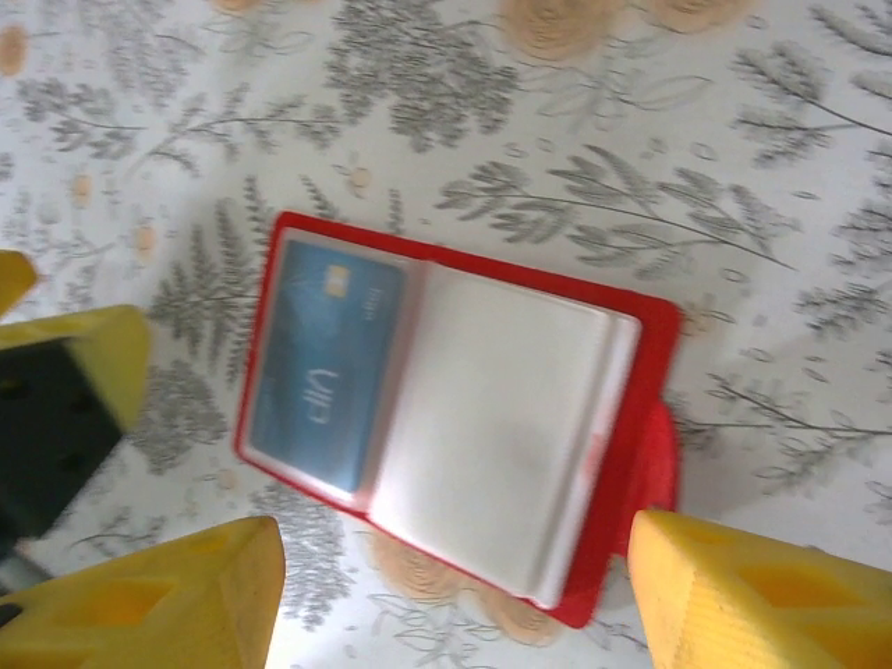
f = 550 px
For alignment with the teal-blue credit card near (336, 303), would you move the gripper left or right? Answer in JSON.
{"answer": "left"}
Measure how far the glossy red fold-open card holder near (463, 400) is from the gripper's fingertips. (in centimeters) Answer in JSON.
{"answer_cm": 9.0}
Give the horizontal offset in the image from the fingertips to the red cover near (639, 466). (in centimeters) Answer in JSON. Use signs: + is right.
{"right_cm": 5.6}
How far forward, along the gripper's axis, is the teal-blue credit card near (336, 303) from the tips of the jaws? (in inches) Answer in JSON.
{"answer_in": 4.7}
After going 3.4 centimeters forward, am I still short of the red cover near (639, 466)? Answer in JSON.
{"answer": true}
